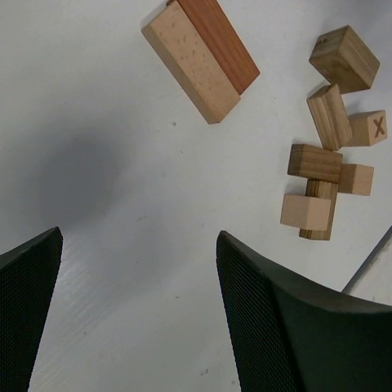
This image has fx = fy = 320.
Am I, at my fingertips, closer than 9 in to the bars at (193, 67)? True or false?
True
